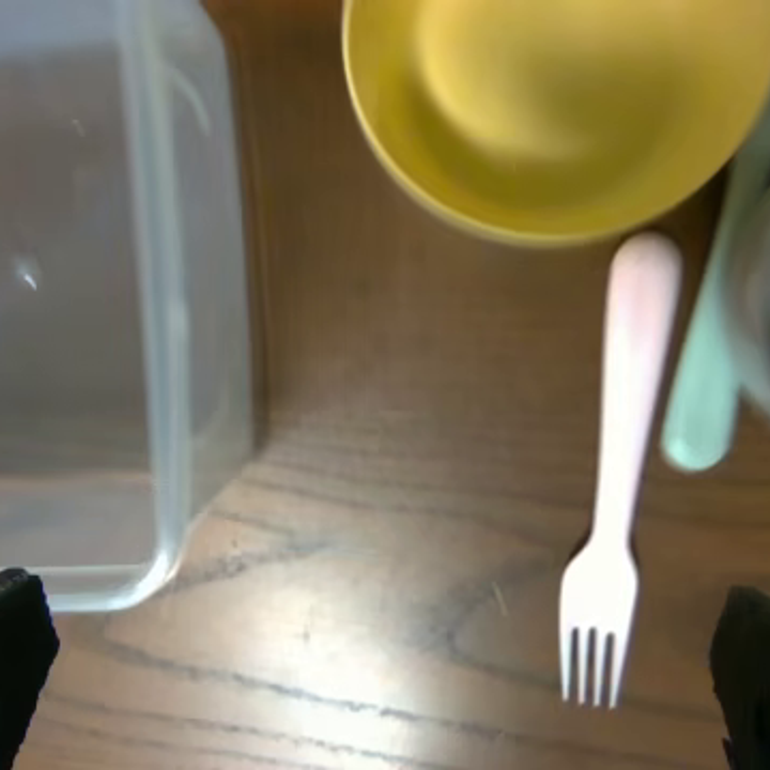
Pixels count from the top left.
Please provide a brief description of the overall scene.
A clear plastic container stands on the left of a brown wood-grain surface, and a yellow bowl is at the top. A pale pink fork lies below the bowl, with a pale green handle and a partly visible greyish object at the right edge. Dark gripper tips appear in the lower corners.
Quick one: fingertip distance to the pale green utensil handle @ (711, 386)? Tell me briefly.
17 cm in a straight line.
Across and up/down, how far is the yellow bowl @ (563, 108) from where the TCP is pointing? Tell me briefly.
Adjust 6 cm right and 6 cm up.
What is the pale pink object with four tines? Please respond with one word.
Fork
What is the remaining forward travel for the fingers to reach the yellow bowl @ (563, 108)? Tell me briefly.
18 cm more.
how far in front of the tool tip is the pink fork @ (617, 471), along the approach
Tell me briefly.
Approx. 13 cm.
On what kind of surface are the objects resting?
A brown wood-grain surface
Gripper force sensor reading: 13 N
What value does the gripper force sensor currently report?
13 N
